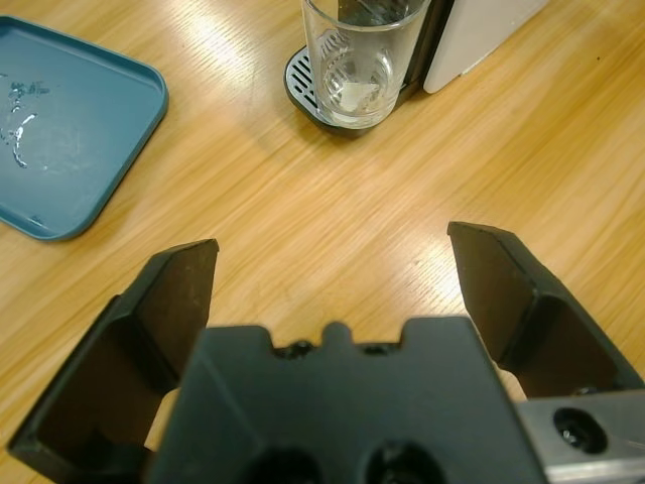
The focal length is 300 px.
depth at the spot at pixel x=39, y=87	0.262 m.
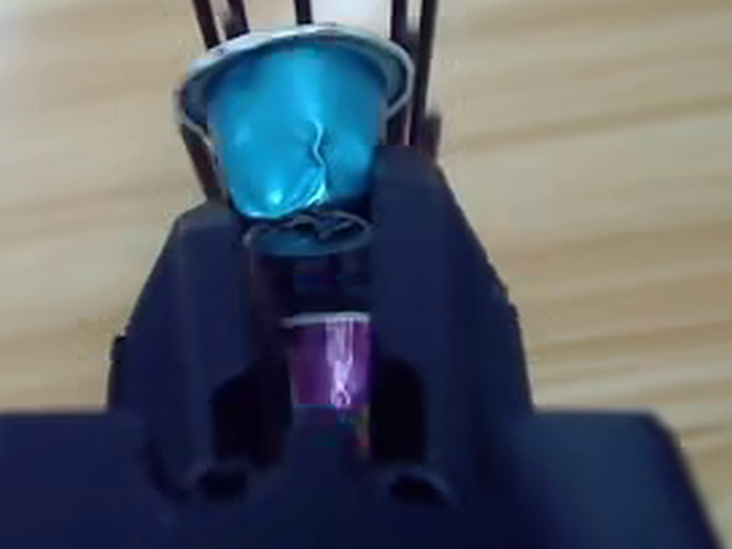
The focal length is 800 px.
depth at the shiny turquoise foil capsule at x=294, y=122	0.115 m.
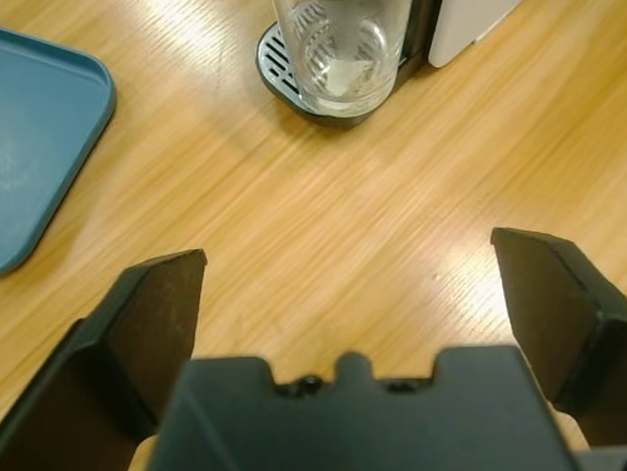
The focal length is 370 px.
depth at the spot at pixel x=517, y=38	0.280 m.
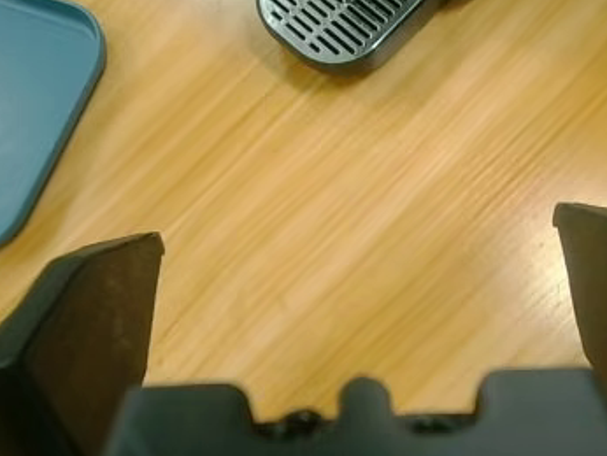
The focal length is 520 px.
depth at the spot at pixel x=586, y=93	0.285 m.
